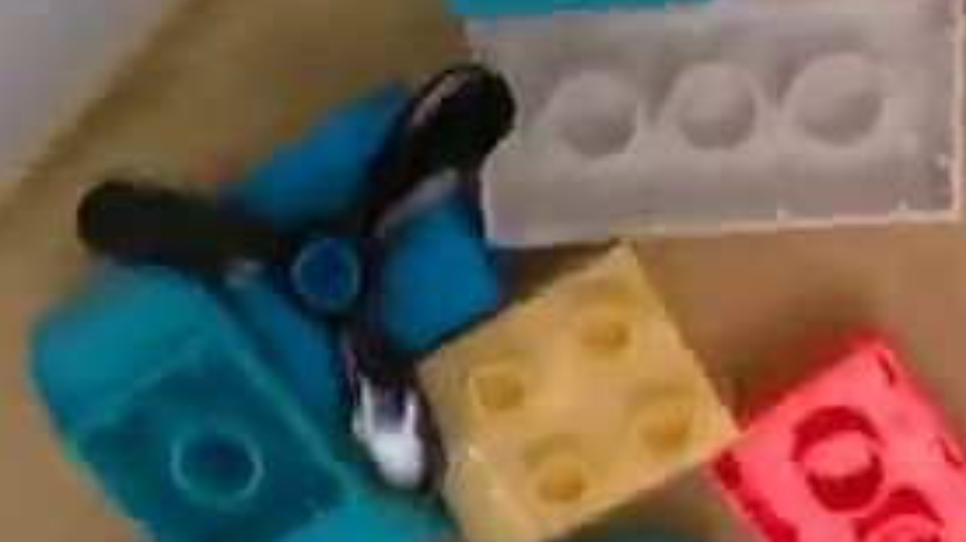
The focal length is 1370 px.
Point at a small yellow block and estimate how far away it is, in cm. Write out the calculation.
Position in the image: (572, 403)
Opposite edges: (450, 467), (681, 342)
Span in the image = √((681 - 450)² + (467 - 342)²) = 263 px
Real span ≈ 3.8 cm
Distance = focal length × real span / span in the image = 1370 × 3.8 / 263 = 19.8 cm
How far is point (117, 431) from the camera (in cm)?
19.9
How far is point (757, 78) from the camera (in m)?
0.182
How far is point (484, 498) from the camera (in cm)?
19.8
